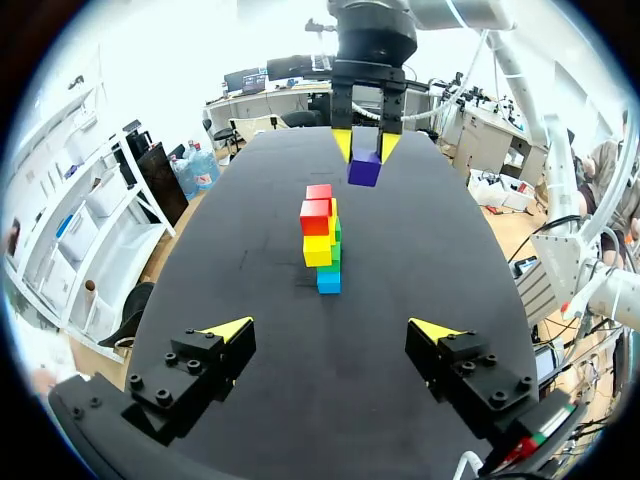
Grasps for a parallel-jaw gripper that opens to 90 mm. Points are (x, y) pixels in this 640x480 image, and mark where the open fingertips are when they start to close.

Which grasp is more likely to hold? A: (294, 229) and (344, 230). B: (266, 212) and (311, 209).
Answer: A

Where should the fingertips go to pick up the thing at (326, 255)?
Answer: [[296, 228], [342, 227]]

